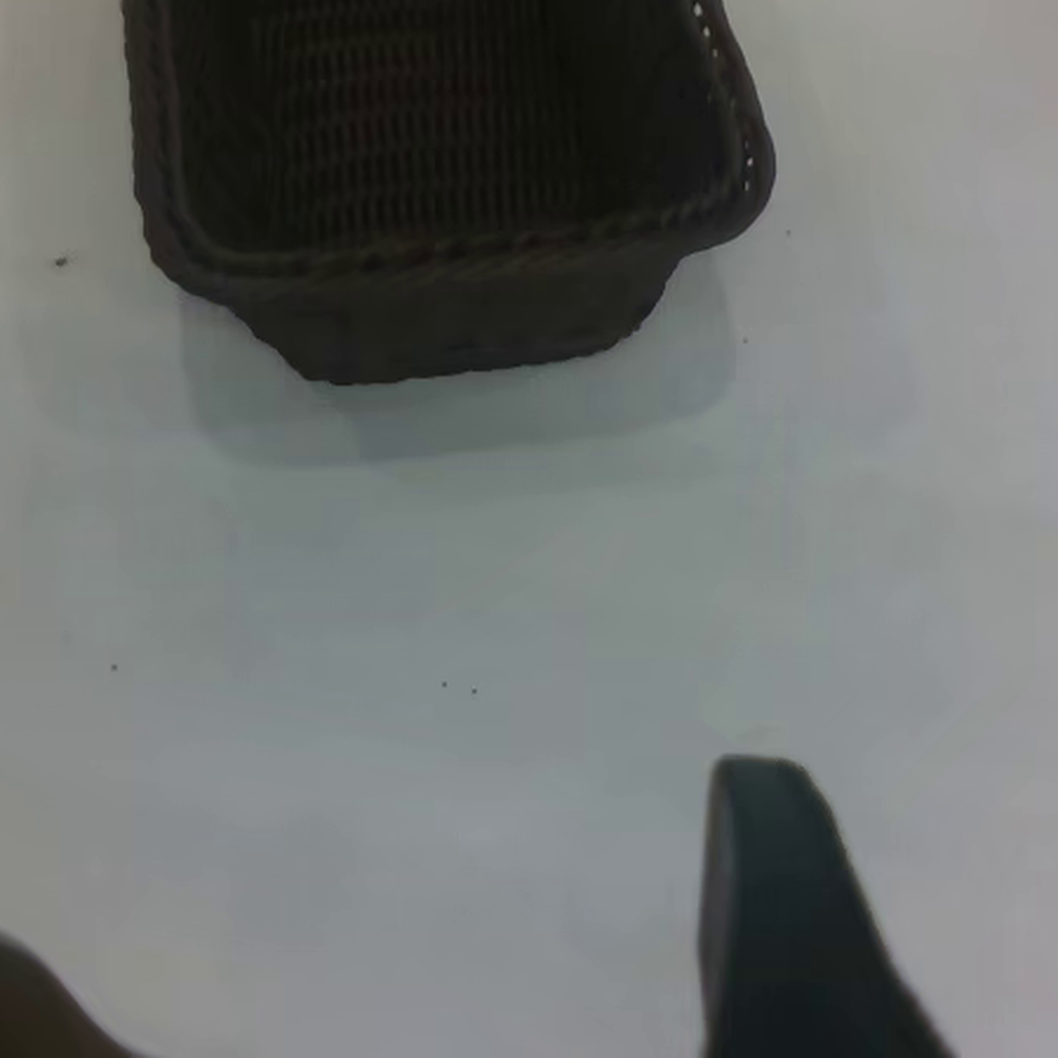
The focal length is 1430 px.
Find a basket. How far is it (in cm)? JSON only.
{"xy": [438, 151], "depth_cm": 55.7}
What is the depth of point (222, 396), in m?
0.516
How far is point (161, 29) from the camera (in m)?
0.463
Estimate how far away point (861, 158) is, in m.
0.579
